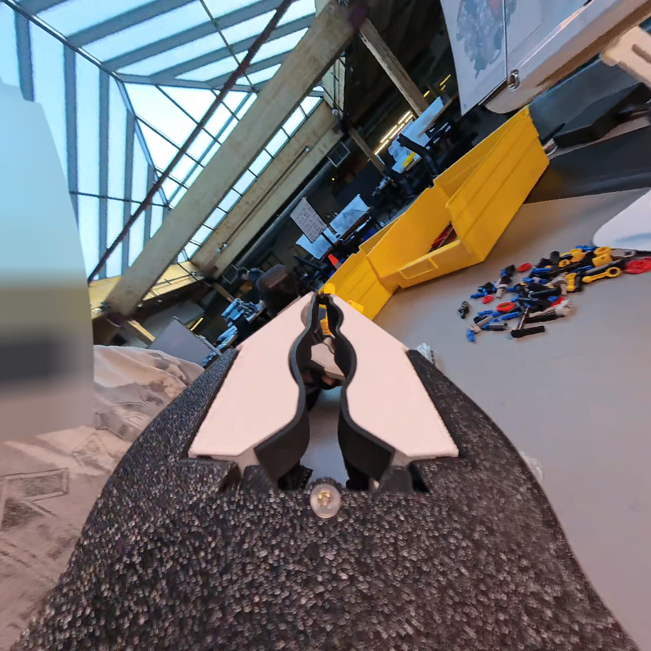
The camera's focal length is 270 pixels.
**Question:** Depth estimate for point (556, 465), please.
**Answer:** About 15.4 cm.

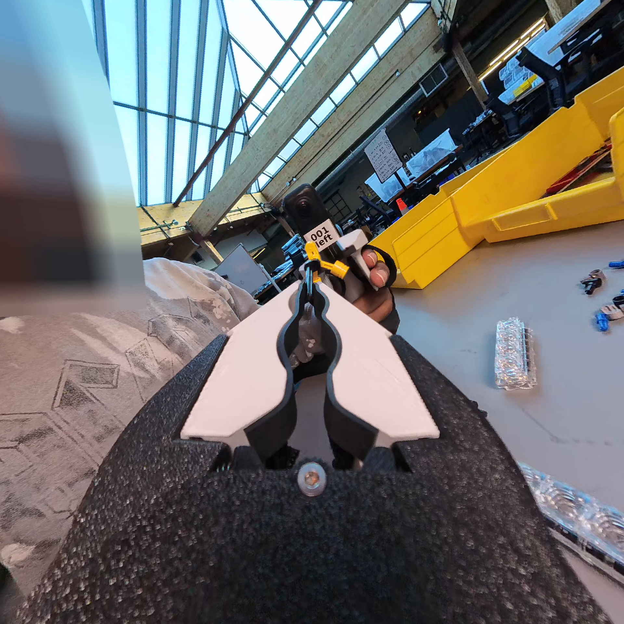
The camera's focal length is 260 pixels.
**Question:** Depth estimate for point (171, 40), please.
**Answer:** About 436.7 cm.

